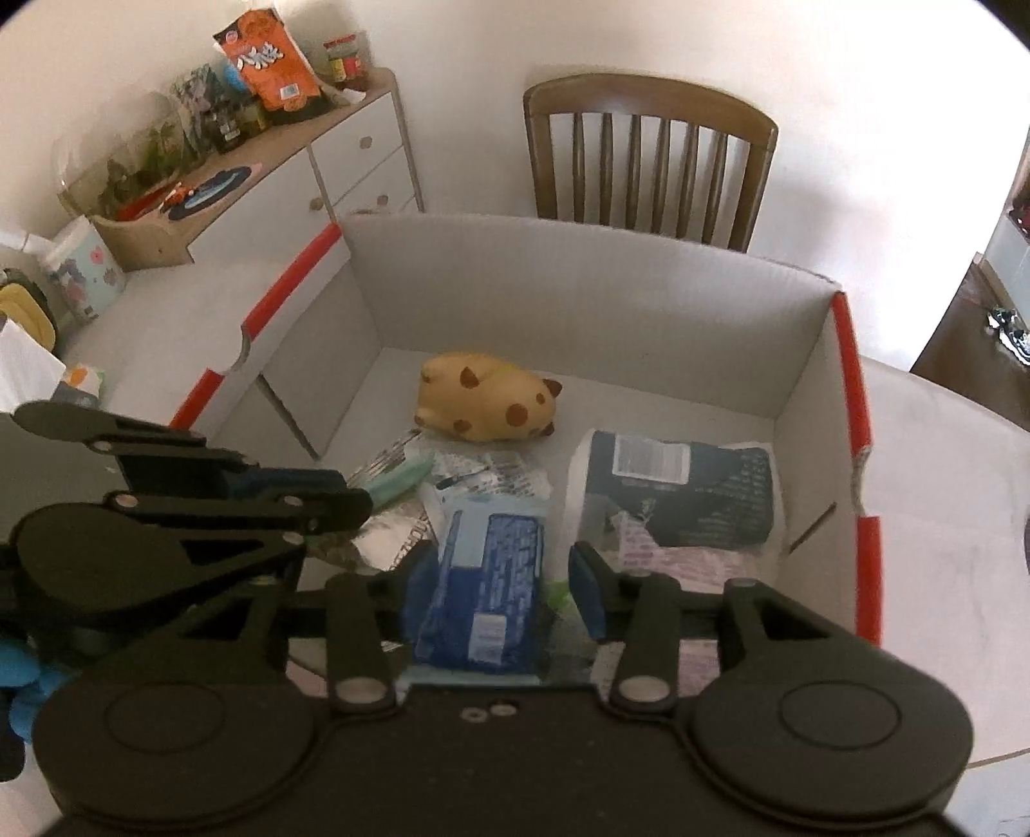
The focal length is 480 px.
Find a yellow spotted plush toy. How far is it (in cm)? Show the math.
Location: (470, 396)
Edge pixels: (420, 386), (554, 412)
Size in the image = √((554 − 420)² + (412 − 386)²) = 136 px
True size ≈ 7.3 cm
Depth = focal length × true size / size in the image = 480 × 7.3 / 136 = 25.8 cm
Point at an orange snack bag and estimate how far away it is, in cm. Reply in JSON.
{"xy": [288, 76], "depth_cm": 60.5}
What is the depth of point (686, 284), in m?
0.21
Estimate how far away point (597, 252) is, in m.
0.22
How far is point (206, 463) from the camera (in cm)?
15.1
